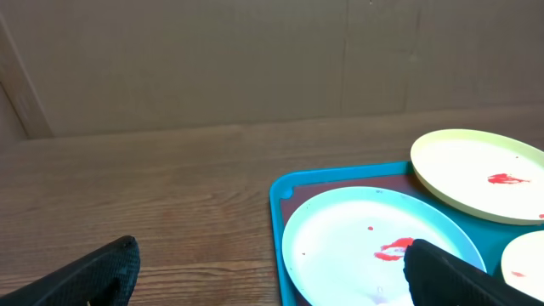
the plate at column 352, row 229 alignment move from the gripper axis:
9.2 centimetres to the right / 14.7 centimetres down
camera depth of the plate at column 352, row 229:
32.0 centimetres
